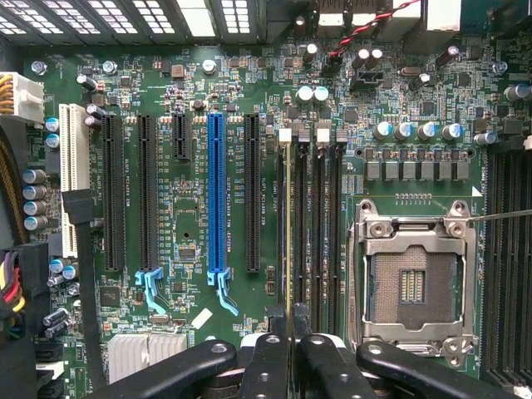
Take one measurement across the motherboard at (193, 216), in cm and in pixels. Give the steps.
Real size ≈ 27.0 cm
Edge pixels: (26, 224), (485, 203)
Size in pixels = √((485 − 26)² + (224 − 203)²) = 459 px
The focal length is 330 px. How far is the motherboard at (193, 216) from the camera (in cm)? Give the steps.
Distance from the camera = focal length × real size / size in pixels = 330 × 27.0 / 459 = 19.4 cm
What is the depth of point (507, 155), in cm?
18.9
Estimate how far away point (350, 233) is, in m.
0.194
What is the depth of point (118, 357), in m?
0.189
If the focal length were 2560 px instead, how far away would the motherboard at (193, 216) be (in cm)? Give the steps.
Distance from the camera = focal length × real size / size in pixels = 2560 × 27.0 / 459 = 150.6 cm
